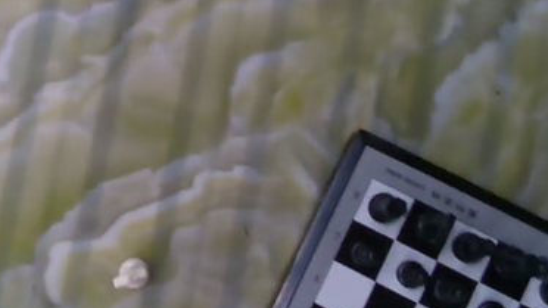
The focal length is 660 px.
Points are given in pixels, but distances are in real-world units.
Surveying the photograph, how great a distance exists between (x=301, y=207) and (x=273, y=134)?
40mm

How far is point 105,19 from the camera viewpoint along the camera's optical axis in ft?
1.12

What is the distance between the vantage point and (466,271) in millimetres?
337

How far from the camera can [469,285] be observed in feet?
1.10

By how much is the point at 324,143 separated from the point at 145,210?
9.9 cm

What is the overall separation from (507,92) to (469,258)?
92 mm

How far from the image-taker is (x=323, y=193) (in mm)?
348

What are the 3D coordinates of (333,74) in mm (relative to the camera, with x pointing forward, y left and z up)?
(354, -31, 42)

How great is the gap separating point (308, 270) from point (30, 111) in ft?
0.54

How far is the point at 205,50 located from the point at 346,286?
0.458ft

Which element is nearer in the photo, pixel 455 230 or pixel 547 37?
pixel 455 230

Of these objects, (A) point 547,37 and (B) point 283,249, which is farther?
(A) point 547,37

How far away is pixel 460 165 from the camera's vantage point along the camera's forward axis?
358 millimetres

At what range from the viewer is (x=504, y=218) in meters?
0.34

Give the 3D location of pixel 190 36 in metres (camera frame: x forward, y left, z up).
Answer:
(0.347, 0.044, 0.062)

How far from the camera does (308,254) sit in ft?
1.08

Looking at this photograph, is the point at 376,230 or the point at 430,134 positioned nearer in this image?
the point at 376,230

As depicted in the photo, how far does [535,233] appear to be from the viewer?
0.34 metres

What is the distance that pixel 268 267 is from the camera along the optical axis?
34.2 cm

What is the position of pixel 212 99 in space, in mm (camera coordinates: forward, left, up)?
(346, 32, 28)

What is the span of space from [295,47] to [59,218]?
0.15 metres
